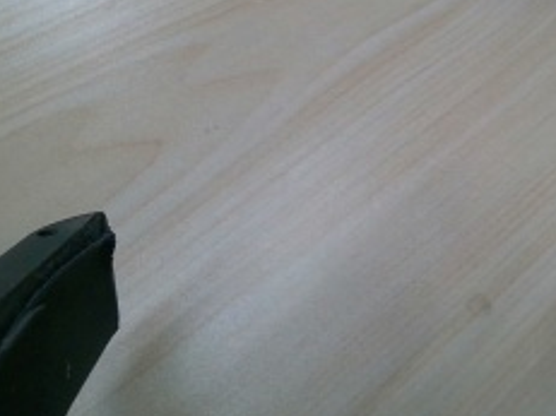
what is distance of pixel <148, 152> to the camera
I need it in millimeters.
Around 142 millimeters.

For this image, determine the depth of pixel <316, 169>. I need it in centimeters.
Around 14 centimeters.

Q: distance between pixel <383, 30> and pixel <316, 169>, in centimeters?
6 centimeters or so.

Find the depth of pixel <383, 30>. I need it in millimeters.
Around 167 millimeters.

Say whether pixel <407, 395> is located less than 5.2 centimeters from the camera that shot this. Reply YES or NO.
NO.

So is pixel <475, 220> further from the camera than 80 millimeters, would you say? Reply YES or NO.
YES.

